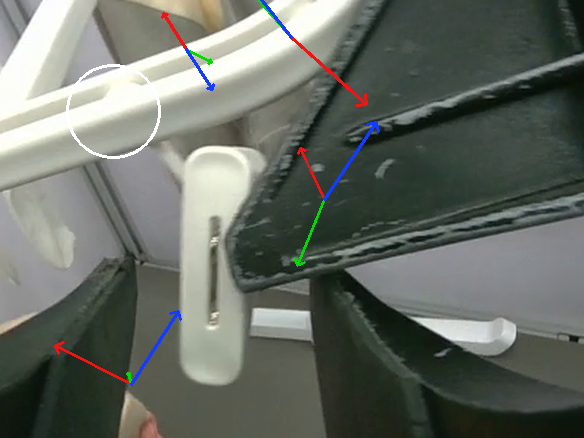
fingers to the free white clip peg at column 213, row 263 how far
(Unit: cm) 3.2
